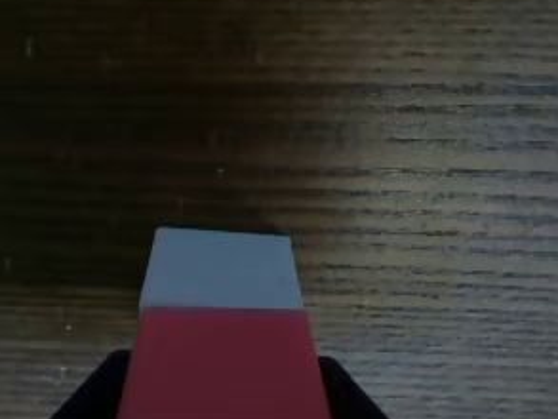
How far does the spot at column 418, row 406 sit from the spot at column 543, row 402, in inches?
The distance is about 1 in.

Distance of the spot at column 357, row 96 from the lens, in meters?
That's 0.11 m.

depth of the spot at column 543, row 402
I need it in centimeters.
14 cm or so.

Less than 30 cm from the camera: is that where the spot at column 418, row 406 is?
yes

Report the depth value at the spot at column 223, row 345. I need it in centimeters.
Around 9 cm.

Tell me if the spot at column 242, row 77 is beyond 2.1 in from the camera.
yes

